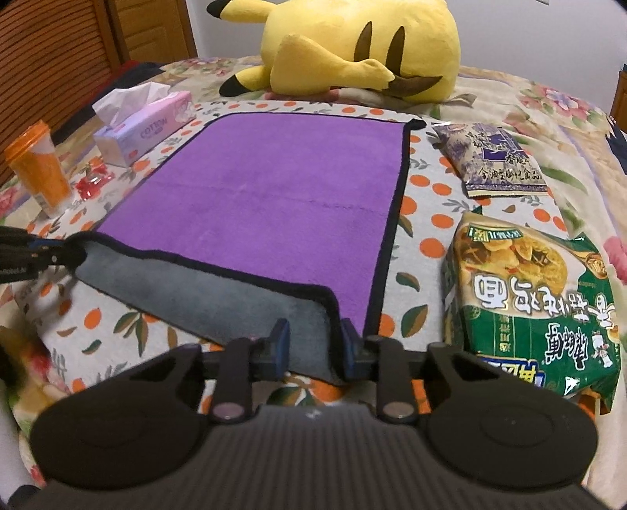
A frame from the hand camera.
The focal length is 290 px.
| the purple snack pack located at 490,157 to the spot at 477,90 straight line | 41.5 cm. |
| the spot at 260,295 distance to camera | 18.4 cm. |
| sensor-to-spot at 269,49 distance | 43.5 cm. |
| depth order the green noodle bag located at 537,310 vs the spot at 446,252 - farther | The spot at 446,252. |
| the purple snack pack located at 490,157 observed depth | 25.2 cm. |
